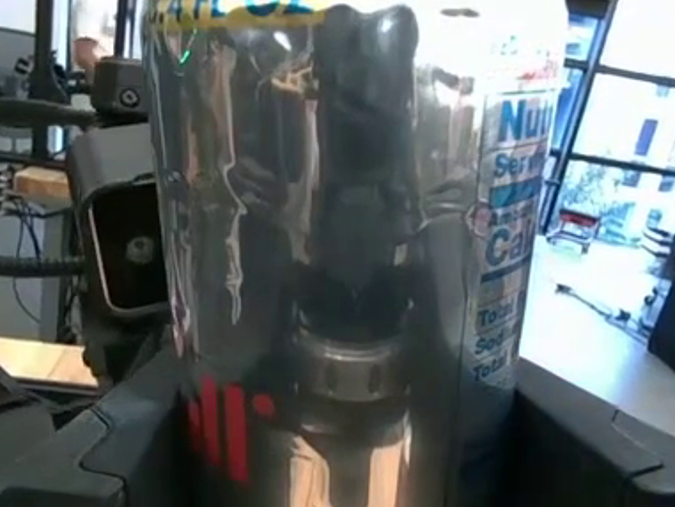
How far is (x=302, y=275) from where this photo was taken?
65 millimetres

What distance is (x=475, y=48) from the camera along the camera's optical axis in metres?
0.062

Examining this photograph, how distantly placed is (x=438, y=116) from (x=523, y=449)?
4.9cm

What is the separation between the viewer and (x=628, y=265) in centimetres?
488.8

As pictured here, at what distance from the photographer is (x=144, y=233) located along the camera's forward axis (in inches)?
6.39

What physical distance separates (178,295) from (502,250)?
4.2cm

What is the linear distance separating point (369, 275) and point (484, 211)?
0.050 ft

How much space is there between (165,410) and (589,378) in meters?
3.178

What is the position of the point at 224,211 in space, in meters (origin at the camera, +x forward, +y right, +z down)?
(0.067, -0.013, -0.005)

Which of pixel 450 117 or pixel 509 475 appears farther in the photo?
pixel 509 475

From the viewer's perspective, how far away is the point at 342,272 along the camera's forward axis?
65mm

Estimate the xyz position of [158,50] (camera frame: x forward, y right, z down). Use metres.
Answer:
(0.067, -0.021, -0.024)

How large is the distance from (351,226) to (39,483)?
41 millimetres

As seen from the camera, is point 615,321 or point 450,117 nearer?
point 450,117

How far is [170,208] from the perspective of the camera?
0.240 ft

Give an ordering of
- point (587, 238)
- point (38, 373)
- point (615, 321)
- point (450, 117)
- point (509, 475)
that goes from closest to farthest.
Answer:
1. point (450, 117)
2. point (509, 475)
3. point (38, 373)
4. point (615, 321)
5. point (587, 238)

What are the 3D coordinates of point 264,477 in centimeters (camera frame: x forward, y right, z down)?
(7.4, -1.0, 2.9)

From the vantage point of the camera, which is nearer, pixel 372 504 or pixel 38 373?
pixel 372 504

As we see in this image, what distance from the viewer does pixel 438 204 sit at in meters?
0.065

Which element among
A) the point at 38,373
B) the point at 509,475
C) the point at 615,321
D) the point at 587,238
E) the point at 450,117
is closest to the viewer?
the point at 450,117

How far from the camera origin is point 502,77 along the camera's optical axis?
2.55 inches

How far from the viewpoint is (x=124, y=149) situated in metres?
0.161

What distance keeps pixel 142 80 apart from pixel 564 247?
5343 mm
